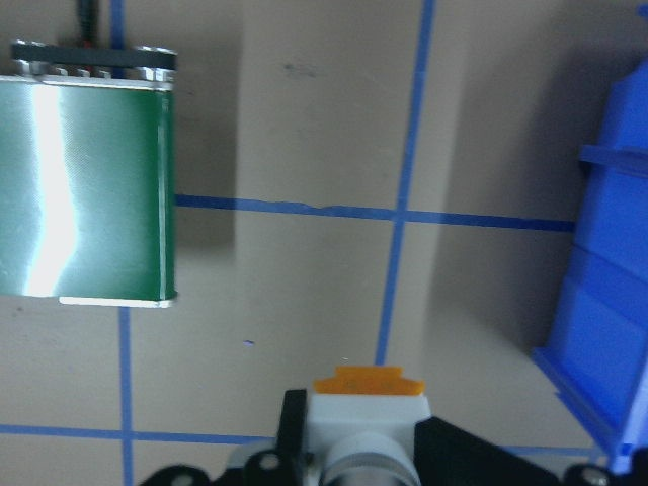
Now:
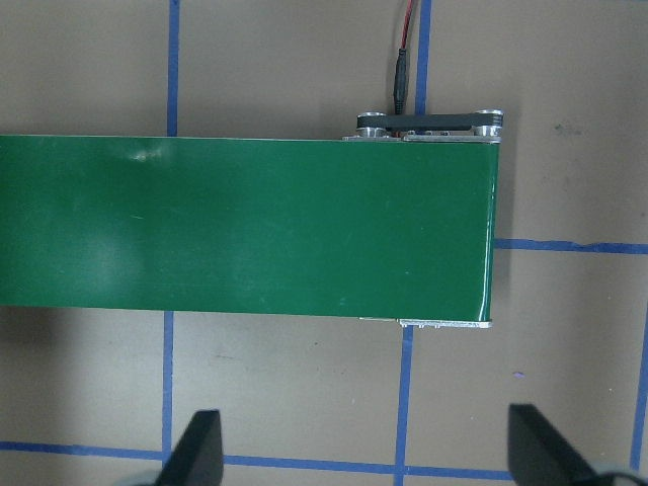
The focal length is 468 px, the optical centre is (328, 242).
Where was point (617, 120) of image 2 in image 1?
[356, 62]
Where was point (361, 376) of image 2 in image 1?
[76, 342]
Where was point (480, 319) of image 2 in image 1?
[156, 295]
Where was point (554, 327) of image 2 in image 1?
[286, 295]
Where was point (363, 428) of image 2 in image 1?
[84, 395]
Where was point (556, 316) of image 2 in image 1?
[288, 284]
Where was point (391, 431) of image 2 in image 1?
[114, 398]
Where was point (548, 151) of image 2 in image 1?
[275, 95]
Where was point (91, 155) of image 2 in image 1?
out of view
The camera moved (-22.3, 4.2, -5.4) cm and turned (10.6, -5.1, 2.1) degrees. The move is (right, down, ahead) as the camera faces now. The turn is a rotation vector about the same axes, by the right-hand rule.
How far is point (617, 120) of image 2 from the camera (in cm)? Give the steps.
Same point in image 1: (356, 62)
Lens distortion: small
Corrected for the turn = (356, 62) rotated by (-10.6, 5.1, -2.1) degrees = (391, 153)
Parallax in x = 391 - 617 = -226 px
Pixels from centre = 391 - 328 = 63 px
Depth = (focal length · move right - pixels from centre · move ahead) / parallax = (468 · (-22.3) - 63 · (-5.4)) / (-226) = (-10436.4 - (-340.2)) / (-226) = -10096.2 / (-226) = 44.7 cm
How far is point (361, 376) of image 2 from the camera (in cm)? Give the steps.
Same point in image 1: (76, 342)
Lens distortion: small
Corrected for the turn = (76, 342) rotated by (-10.6, 5.1, -2.1) degrees = (120, 440)
Parallax in x = 120 - 361 = -241 px
Pixels from centre = 120 - 328 = -208 px
Depth = (focal length · move right - pixels from centre · move ahead) / parallax = (468 · (-22.3) - (-208) · (-5.4)) / (-241) = (-10436.4 - 1123.2) / (-241) = -11559.6 / (-241) = 48.0 cm
